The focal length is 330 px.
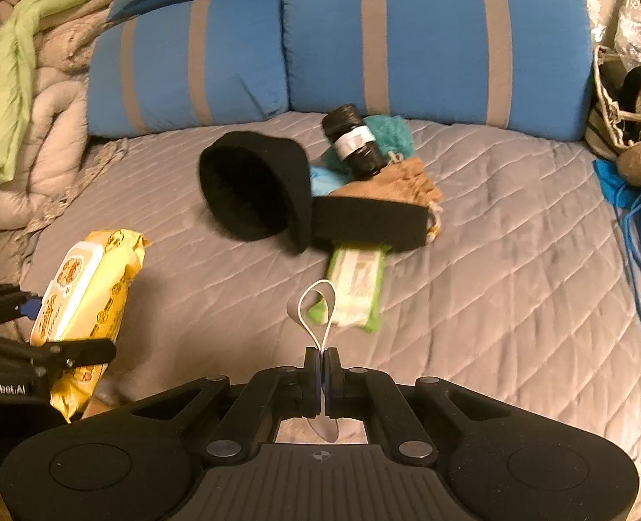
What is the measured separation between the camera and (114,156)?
673 mm

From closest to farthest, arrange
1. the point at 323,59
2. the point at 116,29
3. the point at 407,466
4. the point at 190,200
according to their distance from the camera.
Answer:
the point at 407,466 < the point at 190,200 < the point at 323,59 < the point at 116,29

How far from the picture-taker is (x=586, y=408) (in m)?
0.18

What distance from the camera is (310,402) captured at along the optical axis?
10.3 cm

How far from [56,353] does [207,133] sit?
0.61 m

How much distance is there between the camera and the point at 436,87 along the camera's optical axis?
1.522 feet

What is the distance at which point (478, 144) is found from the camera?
0.42 meters

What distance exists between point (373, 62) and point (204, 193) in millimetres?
369

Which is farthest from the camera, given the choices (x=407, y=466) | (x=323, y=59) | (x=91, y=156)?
(x=91, y=156)

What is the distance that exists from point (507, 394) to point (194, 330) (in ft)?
0.95

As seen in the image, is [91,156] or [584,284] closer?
[584,284]

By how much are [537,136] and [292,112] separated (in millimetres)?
469

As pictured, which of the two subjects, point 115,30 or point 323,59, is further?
point 115,30

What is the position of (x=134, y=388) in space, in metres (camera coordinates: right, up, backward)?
(-0.198, -0.133, -0.287)

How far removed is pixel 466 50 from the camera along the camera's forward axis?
0.41 meters

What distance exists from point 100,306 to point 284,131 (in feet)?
1.57

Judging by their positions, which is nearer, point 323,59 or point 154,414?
point 154,414

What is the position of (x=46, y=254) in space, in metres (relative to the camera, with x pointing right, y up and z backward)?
(-0.524, 0.019, -0.461)

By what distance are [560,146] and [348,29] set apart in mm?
409

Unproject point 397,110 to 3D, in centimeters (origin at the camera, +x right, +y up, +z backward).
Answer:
(13.3, 26.3, -52.0)

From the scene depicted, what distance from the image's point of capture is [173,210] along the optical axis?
17.75 inches

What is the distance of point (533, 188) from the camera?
359 millimetres

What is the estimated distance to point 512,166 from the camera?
38.6cm
